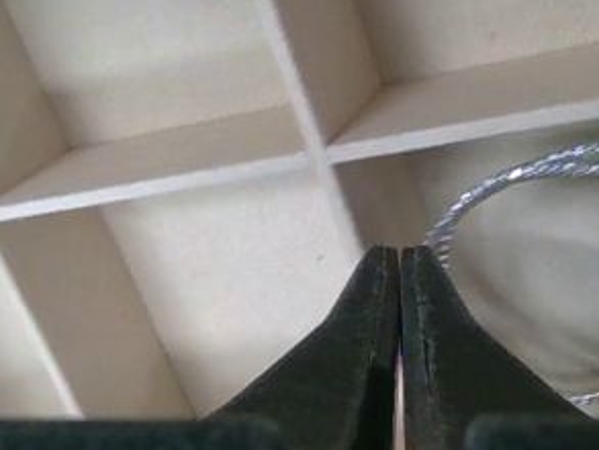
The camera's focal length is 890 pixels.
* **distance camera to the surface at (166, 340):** 23 cm.
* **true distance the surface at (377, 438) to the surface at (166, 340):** 16 cm.
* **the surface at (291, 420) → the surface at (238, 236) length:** 12 cm.
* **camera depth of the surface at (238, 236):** 20 cm.
